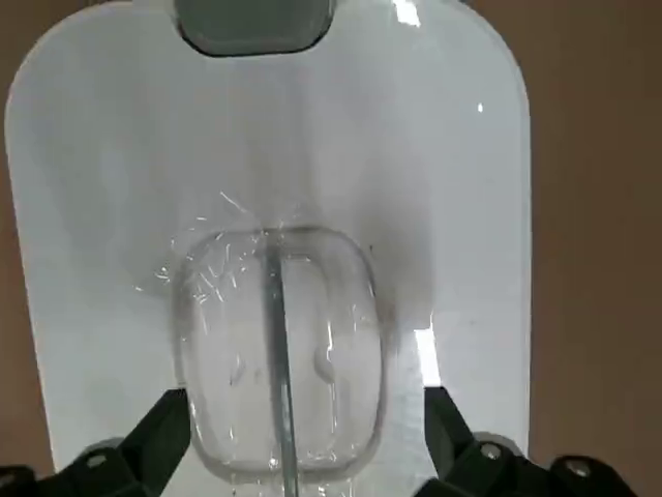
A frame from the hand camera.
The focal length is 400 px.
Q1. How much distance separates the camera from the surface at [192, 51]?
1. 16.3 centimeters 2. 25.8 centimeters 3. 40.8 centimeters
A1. 1

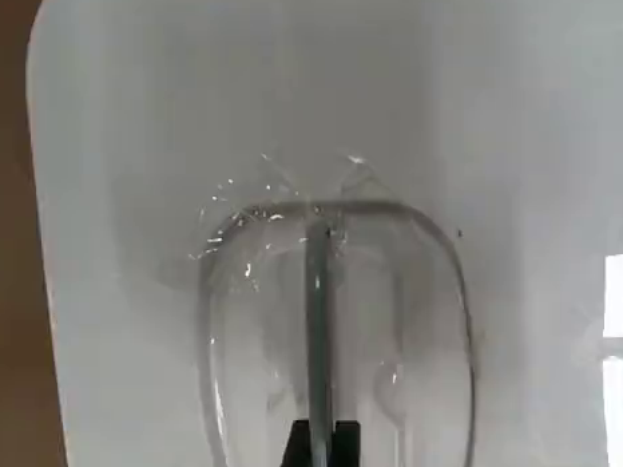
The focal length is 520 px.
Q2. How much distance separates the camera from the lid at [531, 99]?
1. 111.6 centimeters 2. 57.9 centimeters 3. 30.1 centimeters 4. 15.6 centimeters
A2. 4

